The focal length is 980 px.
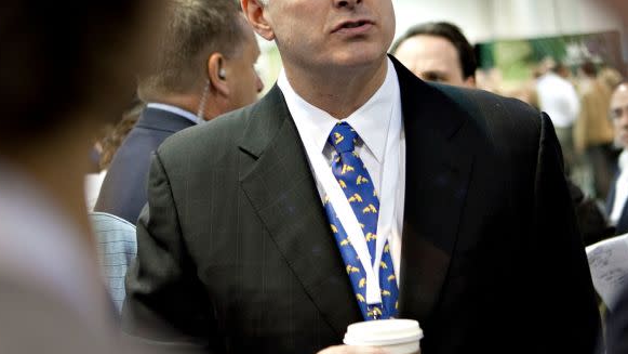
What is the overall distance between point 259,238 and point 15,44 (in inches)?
60.2

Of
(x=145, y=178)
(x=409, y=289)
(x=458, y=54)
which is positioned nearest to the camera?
(x=409, y=289)

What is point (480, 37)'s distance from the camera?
14.7m

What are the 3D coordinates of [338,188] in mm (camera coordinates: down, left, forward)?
(26, -54, 2121)

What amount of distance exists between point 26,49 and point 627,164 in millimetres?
5334

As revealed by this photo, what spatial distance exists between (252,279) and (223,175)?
28 centimetres

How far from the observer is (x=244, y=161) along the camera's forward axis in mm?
2200

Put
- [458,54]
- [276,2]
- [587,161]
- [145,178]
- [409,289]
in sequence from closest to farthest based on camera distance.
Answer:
[409,289] < [276,2] < [145,178] < [458,54] < [587,161]

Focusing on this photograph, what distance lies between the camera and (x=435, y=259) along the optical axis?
6.56 feet

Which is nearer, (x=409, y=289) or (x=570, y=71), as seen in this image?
(x=409, y=289)

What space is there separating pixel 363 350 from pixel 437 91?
2.64 ft

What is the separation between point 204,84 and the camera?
3.15 meters

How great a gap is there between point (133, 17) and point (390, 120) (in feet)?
5.17

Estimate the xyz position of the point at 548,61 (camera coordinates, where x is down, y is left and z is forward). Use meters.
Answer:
(-0.88, -1.78, 7.42)

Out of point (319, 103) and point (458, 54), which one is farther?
point (458, 54)

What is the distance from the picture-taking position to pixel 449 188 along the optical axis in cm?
207

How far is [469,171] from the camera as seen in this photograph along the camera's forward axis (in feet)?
6.89

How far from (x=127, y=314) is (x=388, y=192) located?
645 mm

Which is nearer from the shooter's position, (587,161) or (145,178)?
(145,178)

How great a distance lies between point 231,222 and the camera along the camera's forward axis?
2.13 m

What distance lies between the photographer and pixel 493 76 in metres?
7.66

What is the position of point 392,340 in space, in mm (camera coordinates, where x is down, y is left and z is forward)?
(269, -130, 1617)

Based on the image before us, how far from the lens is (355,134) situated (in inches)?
85.5
